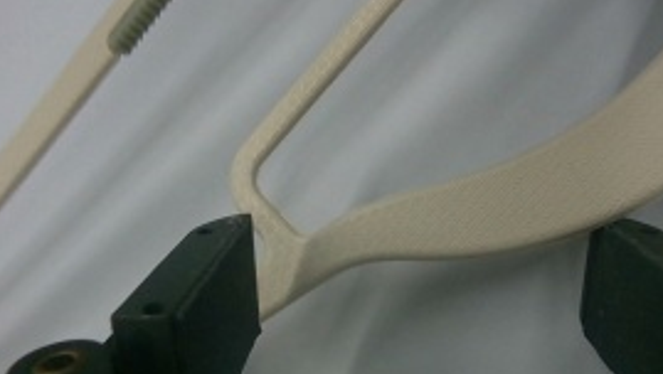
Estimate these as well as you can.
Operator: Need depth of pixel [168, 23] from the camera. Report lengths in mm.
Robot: 221 millimeters
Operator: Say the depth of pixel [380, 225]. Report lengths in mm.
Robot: 89 millimeters
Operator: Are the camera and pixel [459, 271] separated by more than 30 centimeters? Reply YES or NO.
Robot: NO
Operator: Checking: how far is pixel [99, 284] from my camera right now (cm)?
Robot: 17.0 centimeters
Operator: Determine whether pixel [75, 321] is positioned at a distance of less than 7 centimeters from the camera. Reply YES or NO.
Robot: NO
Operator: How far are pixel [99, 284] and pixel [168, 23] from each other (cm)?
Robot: 10.8 centimeters
